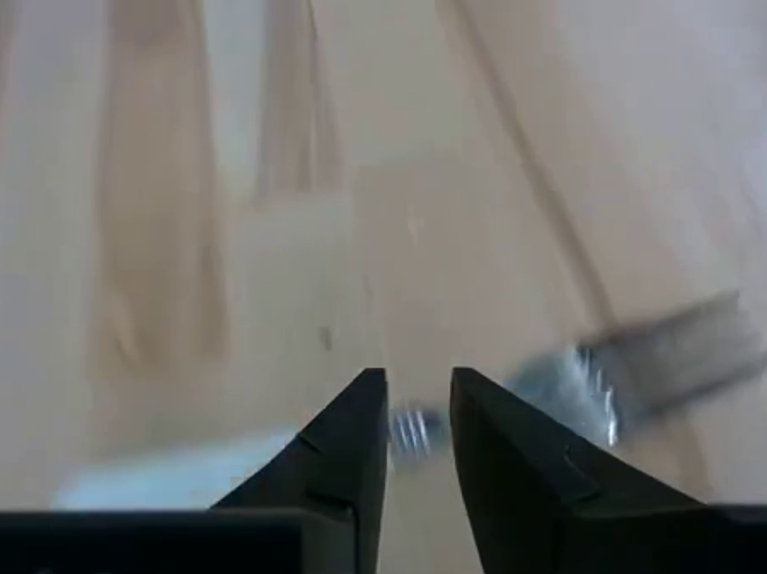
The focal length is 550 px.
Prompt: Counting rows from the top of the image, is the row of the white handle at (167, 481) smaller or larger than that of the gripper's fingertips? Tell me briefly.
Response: The row number is larger for the white handle at (167, 481).

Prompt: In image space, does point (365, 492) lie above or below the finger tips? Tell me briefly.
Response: In the shot, point (365, 492) is below the finger tips.

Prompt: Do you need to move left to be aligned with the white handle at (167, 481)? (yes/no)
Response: Yes

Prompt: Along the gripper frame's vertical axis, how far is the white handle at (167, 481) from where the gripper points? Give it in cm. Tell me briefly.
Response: The gripper should go 3.6 cm down.

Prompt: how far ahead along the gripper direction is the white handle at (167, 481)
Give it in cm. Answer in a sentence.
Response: Along the tool axis, the white handle at (167, 481) sits beyond the tool tip by 1.9 cm.

